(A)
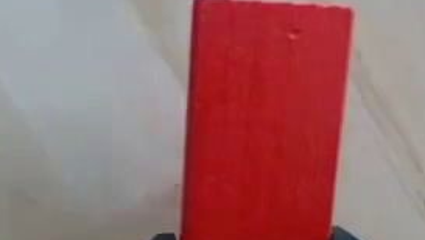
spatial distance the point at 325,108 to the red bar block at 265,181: 1.7 centimetres.
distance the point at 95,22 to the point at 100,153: 3.6 centimetres.
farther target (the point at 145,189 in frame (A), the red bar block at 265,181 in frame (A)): The point at 145,189 in frame (A).
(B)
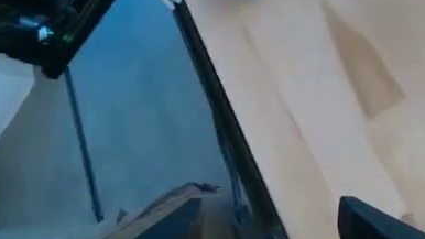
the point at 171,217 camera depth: 9.0 centimetres.
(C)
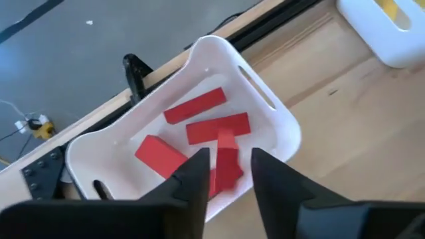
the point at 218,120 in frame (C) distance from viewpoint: 26.3 centimetres.
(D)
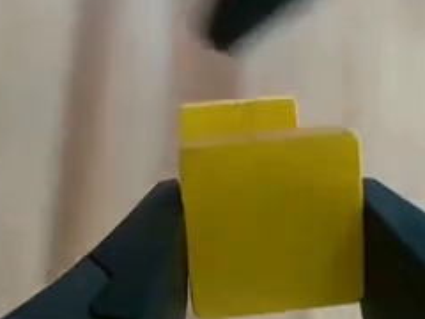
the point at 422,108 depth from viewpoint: 34.2 centimetres.
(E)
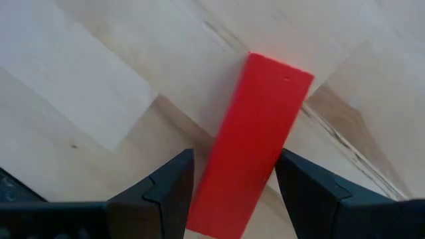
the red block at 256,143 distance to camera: 9.7 centimetres.
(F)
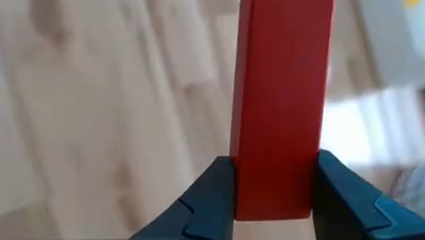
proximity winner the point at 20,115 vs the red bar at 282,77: The red bar at 282,77.
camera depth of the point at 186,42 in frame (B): 41.3 centimetres.
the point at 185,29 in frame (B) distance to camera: 41.8 centimetres.
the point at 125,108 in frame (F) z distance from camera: 23.0 centimetres.
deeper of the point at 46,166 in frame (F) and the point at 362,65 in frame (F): The point at 362,65 in frame (F).
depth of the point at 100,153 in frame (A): 14.1 centimetres.
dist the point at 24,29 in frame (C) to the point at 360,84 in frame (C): 190.6 centimetres.
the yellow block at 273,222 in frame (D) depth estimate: 9.3 centimetres.
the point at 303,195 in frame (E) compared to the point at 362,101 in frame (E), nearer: The point at 303,195 in frame (E).
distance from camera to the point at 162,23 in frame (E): 10.3 centimetres.
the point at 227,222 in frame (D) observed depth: 9.3 centimetres.
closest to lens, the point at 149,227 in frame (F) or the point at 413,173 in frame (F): The point at 149,227 in frame (F).
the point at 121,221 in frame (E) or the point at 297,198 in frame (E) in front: The point at 121,221 in frame (E).
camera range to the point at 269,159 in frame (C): 9.0 centimetres.
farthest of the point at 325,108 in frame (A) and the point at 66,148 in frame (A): The point at 66,148 in frame (A).
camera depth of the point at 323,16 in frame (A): 9.1 centimetres.
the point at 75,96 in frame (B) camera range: 238.9 centimetres.
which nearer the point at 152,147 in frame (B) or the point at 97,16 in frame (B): The point at 97,16 in frame (B).
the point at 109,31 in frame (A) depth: 14.3 centimetres.
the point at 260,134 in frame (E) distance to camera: 9.6 centimetres.
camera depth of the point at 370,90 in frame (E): 10.5 centimetres.
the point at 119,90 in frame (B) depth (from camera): 204.1 centimetres.
